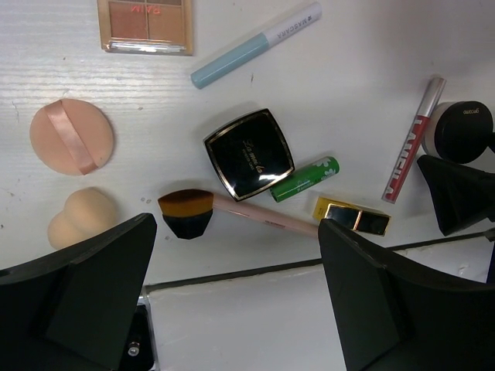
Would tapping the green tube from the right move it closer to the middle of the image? Yes
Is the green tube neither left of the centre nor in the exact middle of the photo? Yes
